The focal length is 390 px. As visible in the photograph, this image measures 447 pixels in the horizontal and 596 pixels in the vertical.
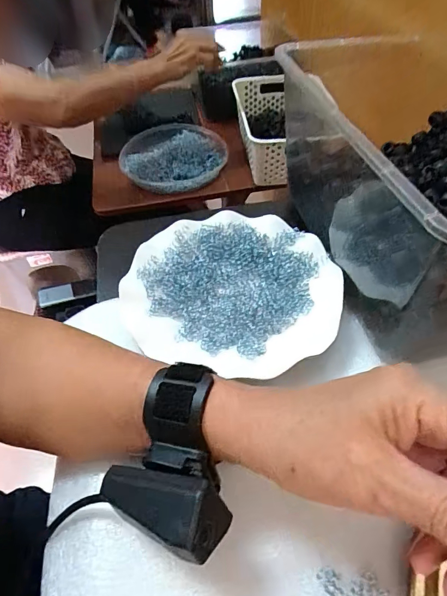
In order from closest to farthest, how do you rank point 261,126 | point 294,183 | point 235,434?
point 235,434 < point 294,183 < point 261,126

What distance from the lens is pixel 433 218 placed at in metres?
0.186

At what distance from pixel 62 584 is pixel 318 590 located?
0.472 feet

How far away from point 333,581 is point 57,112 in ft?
2.609

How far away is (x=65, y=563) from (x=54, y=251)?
0.980m

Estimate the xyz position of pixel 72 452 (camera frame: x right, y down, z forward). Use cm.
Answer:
(-9.7, 9.9, 25.1)

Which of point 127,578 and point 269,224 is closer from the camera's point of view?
point 127,578

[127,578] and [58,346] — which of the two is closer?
[127,578]

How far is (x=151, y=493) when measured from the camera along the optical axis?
19.8 centimetres

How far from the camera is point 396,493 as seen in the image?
0.476 ft

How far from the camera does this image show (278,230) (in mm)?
373

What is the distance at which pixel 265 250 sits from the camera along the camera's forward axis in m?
0.365

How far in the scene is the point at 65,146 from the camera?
109.2 centimetres

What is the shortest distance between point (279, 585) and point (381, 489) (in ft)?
0.372

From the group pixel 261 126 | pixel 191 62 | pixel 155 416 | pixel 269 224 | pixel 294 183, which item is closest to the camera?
pixel 155 416

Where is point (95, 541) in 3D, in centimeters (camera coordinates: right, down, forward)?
(-7.6, 14.6, 23.4)

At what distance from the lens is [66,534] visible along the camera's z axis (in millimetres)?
237

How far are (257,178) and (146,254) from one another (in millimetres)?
532

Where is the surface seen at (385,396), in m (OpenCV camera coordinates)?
(0.069, 0.041, 0.162)

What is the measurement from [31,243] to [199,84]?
65.5cm

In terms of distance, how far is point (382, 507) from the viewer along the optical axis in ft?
0.480

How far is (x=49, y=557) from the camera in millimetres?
232
